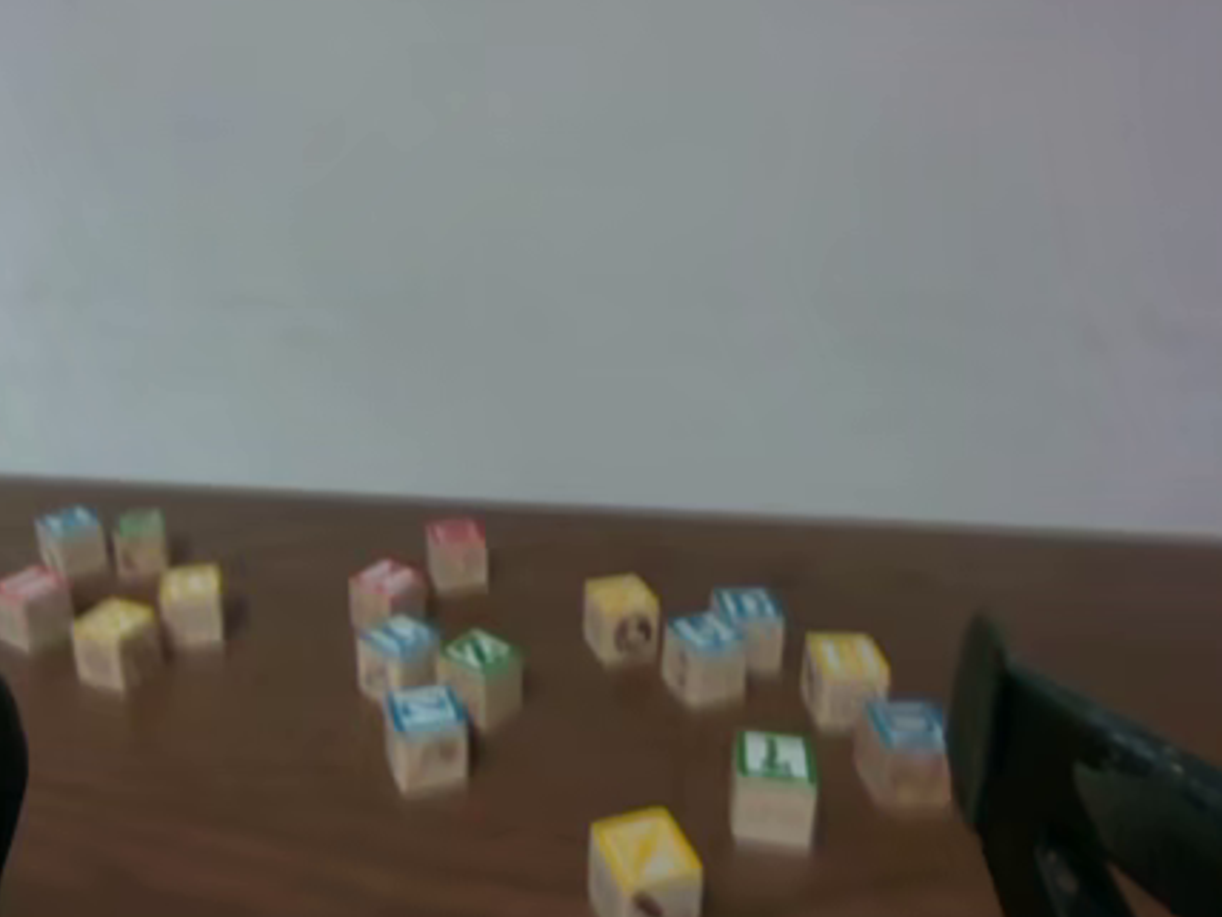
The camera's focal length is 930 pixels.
A robot computes the horizontal offset from the cube at column 423, row 712 to the yellow block at column 640, row 841 in image pixels, with x increasing rightward. Is that offset negative or positive?
=> Positive.
Seen from in front of a backlit sign showing this photo, does the yellow block at column 640, row 841 appear to the right or left of the cube at column 423, row 712?
=> Right.
